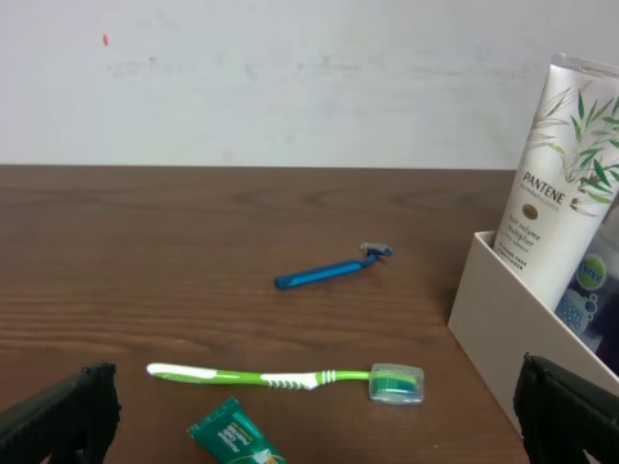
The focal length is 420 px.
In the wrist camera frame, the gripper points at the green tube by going down.
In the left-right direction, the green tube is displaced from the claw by 4.9 cm to the left.
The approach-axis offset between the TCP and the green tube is 10.2 cm.
